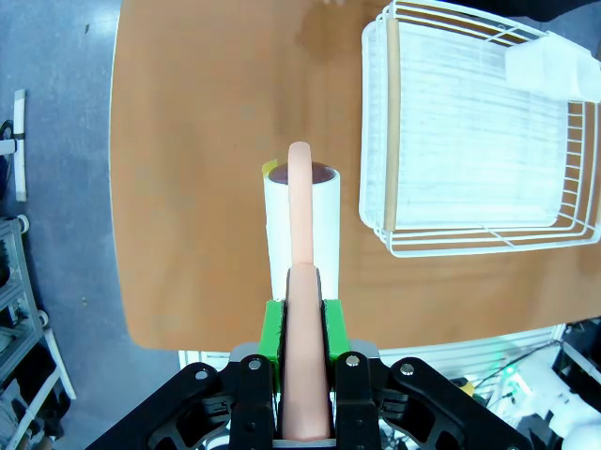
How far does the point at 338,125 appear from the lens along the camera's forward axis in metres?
0.469

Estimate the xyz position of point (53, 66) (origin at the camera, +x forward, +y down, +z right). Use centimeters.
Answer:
(106.8, -71.0, -106.3)

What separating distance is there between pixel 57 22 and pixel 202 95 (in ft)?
4.291

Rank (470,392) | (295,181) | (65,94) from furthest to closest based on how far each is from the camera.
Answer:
(65,94) > (470,392) > (295,181)

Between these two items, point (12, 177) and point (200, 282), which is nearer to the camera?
point (200, 282)

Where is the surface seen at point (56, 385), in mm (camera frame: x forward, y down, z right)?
(1450, 892, -1390)

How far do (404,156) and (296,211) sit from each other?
0.389 meters

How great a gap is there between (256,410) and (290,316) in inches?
1.93

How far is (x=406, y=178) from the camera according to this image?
0.501 meters

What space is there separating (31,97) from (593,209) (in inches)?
78.76

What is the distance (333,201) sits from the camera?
0.174 metres

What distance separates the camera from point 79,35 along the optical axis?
1050 millimetres

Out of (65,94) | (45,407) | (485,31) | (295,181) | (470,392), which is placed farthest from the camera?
(45,407)

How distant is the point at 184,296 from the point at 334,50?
437 millimetres

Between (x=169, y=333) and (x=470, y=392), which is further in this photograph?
(x=470, y=392)

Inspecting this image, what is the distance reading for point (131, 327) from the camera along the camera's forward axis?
1.688 ft

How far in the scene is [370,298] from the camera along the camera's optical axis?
1.799 feet

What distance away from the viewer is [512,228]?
1.774ft

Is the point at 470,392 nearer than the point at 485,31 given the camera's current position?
No

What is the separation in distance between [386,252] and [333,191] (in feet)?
1.248

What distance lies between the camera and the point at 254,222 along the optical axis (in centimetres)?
49.3

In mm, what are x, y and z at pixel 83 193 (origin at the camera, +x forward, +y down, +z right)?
(1237, -156, -916)

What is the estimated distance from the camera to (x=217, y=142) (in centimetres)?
45.8
